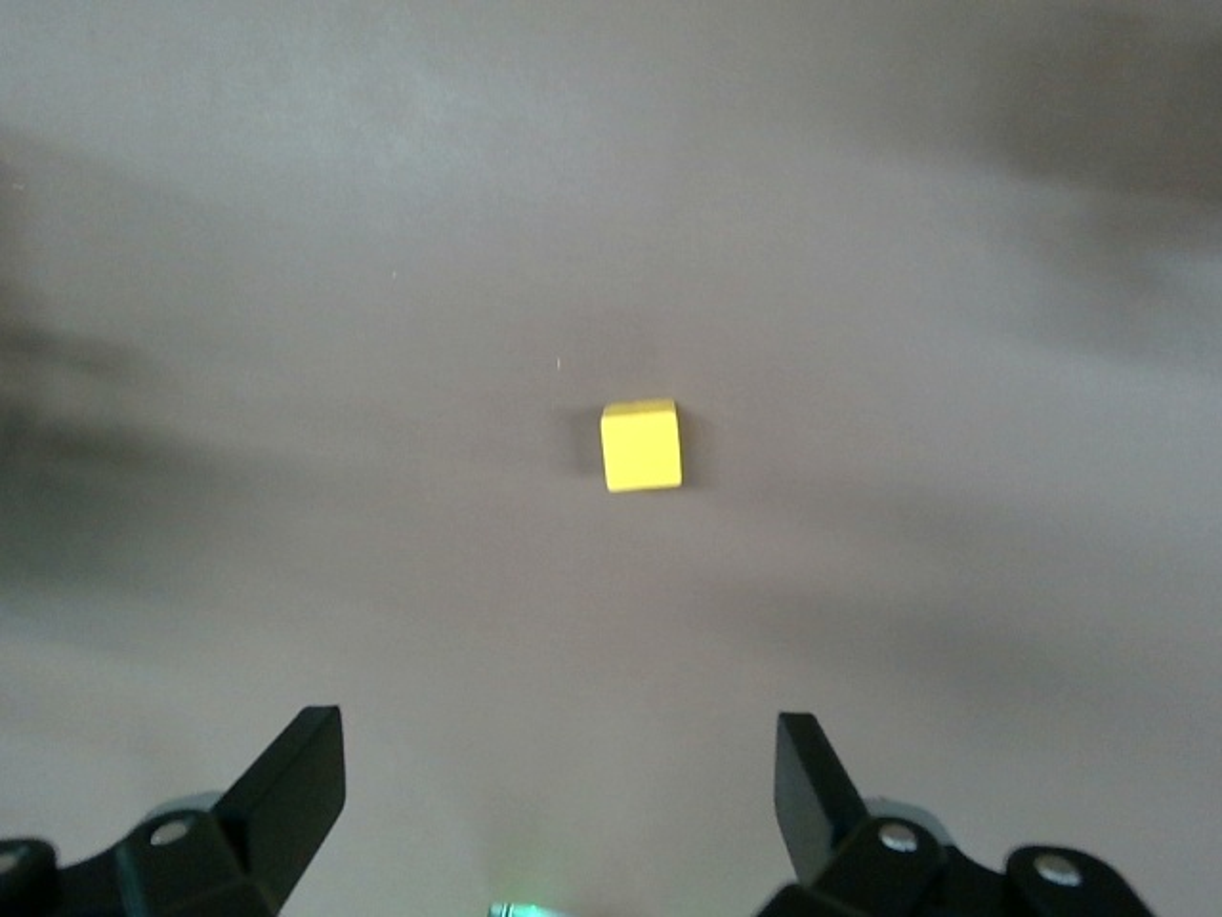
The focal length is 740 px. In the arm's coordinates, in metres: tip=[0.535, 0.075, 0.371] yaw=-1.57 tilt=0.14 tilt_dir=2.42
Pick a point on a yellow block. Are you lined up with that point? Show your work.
Yellow block: at (642, 459)
Where the gripper would land: (639, 444)
Offset right in the picture: about 0.002 m
Offset up in the picture: about -0.010 m
Picture right, in the arm's axes = (cos(yaw), sin(yaw)) = (cos(-1.57), sin(-1.57)) = (0.001, -1.000)
Picture up, in the arm's axes = (-sin(yaw), cos(yaw)) = (1.000, 0.001)
Move = offset right * picture right + offset up * picture up = 0.002 * (0.001, -1.000) + (-0.010) * (1.000, 0.001) = (-0.010, -0.002) m
New position = tip + move = (0.535, 0.075) + (-0.010, -0.002) = (0.525, 0.073) m
Distance to move = sqrt((-0.010)^2 + (-0.002)^2) = 0.010 m
Lined up (within 0.02 m)? 0.010 < 0.02, so yes
